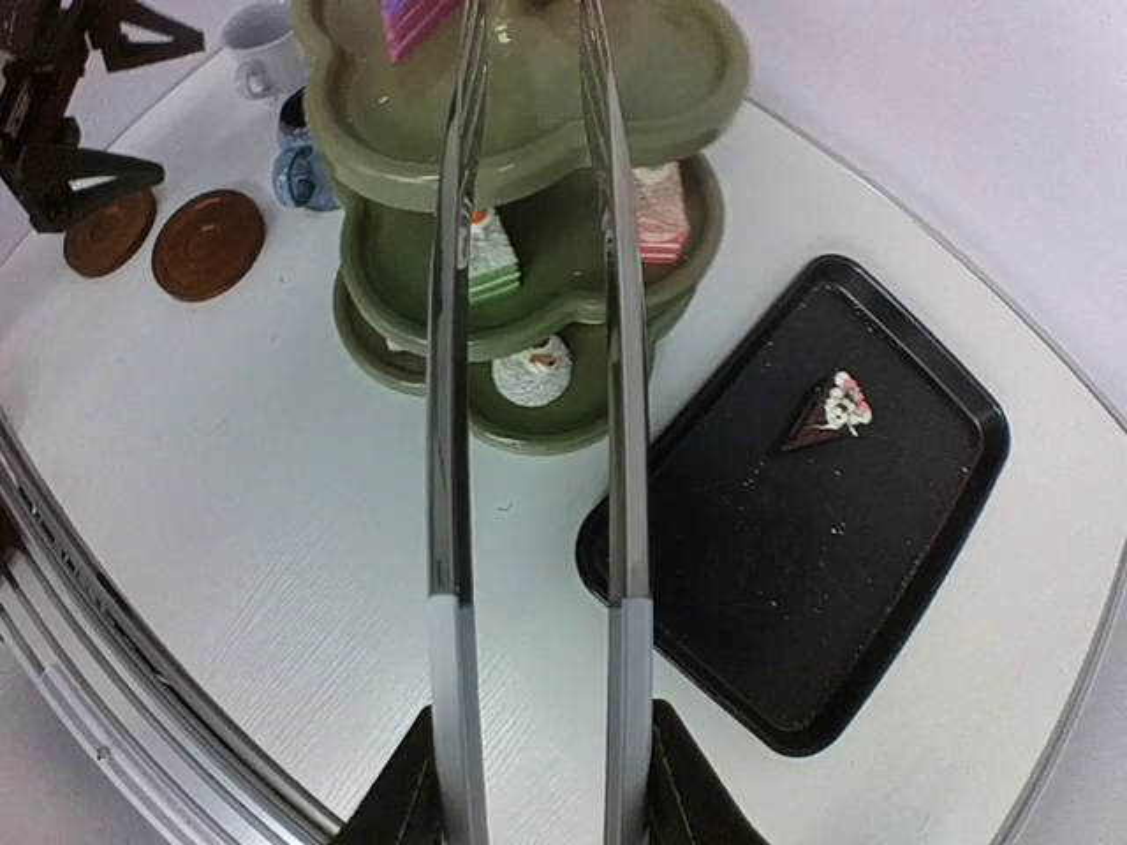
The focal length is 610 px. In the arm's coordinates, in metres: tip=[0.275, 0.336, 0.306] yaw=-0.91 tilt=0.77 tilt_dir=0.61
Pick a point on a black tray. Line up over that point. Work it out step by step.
Black tray: at (800, 562)
Where the gripper would land: (529, 641)
Offset right in the image: about 0.196 m
Offset up in the image: about 0.045 m
Image right, in the arm's axes = (cos(yaw), sin(yaw)) = (cos(-0.91), sin(-0.91)) = (0.614, -0.790)
Image up, in the arm's axes = (-sin(yaw), cos(yaw)) = (0.790, 0.614)
Move = offset right * image right + offset up * image up = 0.196 * (0.614, -0.790) + 0.045 * (0.790, 0.614) = (0.156, -0.127) m
Goal = tip + move = (0.275, 0.336) + (0.156, -0.127) = (0.431, 0.209) m
Length of the move = sqrt(0.156^2 + (-0.127)^2) = 0.201 m
Lined up before the move (within 0.02 m)? 0.201 >= 0.02, so no
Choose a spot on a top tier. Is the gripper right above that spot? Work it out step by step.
Top tier: at (682, 66)
Where the gripper would land: (529, 641)
Offset right in the image: about 0.061 m
Offset up in the image: about 0.224 m
Image right, in the arm's axes = (cos(yaw), sin(yaw)) = (cos(-0.91), sin(-0.91)) = (0.614, -0.790)
Image up, in the arm's axes = (-sin(yaw), cos(yaw)) = (0.790, 0.614)
Move = offset right * image right + offset up * image up = 0.061 * (0.614, -0.790) + 0.224 * (0.790, 0.614) = (0.214, 0.089) m
Goal = tip + move = (0.275, 0.336) + (0.214, 0.089) = (0.489, 0.425) m
Length of the move = sqrt(0.214^2 + 0.089^2) = 0.232 m
Lined up (within 0.02 m)? 0.232 >= 0.02, so no
